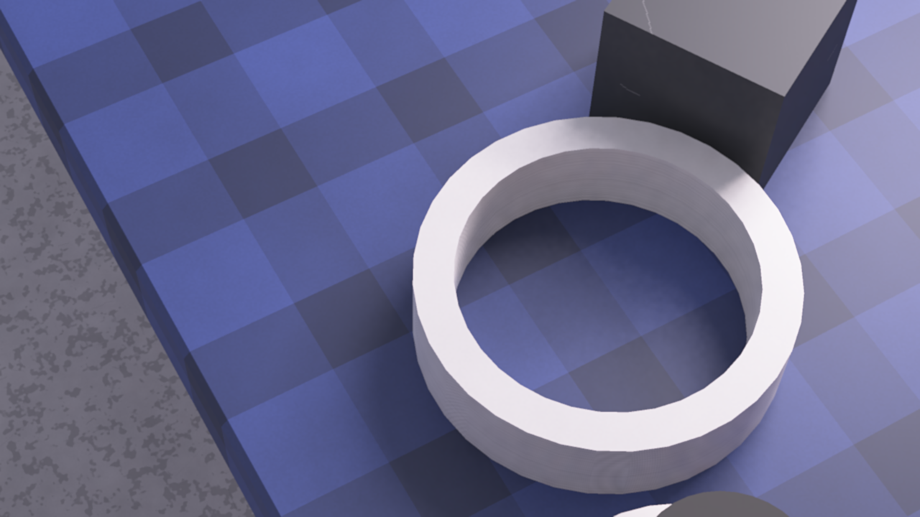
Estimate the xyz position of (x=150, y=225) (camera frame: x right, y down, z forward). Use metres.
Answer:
(-0.082, -0.009, 0.465)

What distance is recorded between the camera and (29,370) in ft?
4.643

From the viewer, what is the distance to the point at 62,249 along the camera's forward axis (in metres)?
1.476

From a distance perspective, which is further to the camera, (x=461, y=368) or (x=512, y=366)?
(x=512, y=366)

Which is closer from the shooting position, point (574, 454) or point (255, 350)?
point (574, 454)

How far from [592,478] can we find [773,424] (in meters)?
0.051

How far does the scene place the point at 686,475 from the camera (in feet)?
1.403

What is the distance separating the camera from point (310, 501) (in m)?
0.424

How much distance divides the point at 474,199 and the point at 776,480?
0.335ft

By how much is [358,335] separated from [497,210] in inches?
1.93

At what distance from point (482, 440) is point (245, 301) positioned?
0.243 feet

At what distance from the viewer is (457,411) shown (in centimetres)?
42.8

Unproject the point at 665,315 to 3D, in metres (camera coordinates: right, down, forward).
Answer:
(0.053, 0.015, 0.454)

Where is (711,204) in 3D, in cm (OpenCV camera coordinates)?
(6.4, -1.4, 45.1)

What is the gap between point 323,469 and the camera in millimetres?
429

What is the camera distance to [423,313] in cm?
42.5

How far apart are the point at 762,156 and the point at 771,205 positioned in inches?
0.59

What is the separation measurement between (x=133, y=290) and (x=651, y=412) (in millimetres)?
155

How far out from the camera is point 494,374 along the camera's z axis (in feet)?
1.367

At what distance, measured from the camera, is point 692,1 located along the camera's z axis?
44.4 centimetres

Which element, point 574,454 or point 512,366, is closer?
point 574,454
